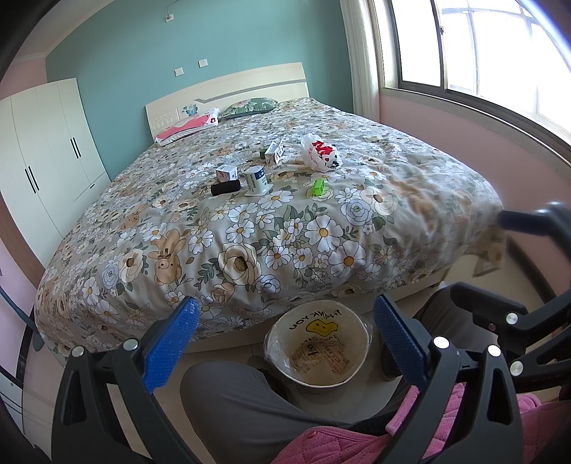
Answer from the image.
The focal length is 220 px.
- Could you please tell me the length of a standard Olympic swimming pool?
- 50 metres
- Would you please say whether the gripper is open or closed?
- It is open
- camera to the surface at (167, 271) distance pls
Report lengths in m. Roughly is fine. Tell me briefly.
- Measured from the camera, the surface at (167, 271) is 0.42m away.
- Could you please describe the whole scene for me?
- This is a bright bedroom with a large bed under a floral cover, and several small items are lying on it. A round, lined bin stands on the floor in front of the bed, with a gripper in the foreground. There is a white wardrobe on the left and a window on the right.
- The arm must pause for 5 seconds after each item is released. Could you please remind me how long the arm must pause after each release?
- 5 seconds
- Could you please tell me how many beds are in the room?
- One bed
